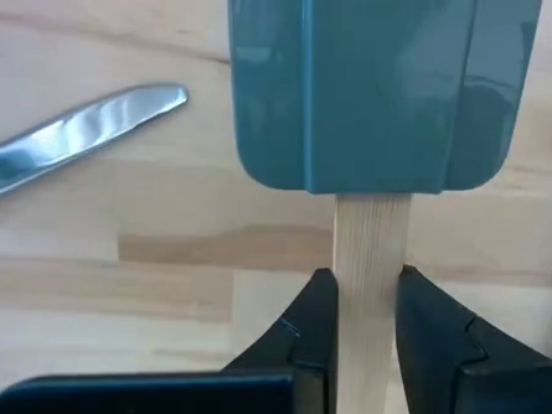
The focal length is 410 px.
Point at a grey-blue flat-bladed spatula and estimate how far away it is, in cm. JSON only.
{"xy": [370, 92], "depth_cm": 7.7}
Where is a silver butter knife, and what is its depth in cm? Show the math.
Location: (56, 134)
Edge pixels: (46, 122), (65, 162)
Size in the image = sqrt((65 - 46)^2 + (162 - 122)^2) = 44 px
Real size ≈ 1.5 cm
Depth = focal length * real size / size in the image = 410 * 1.5 / 44 = 14.0 cm
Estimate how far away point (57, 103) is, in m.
0.14
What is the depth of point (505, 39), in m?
0.07
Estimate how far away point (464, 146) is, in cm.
8.2
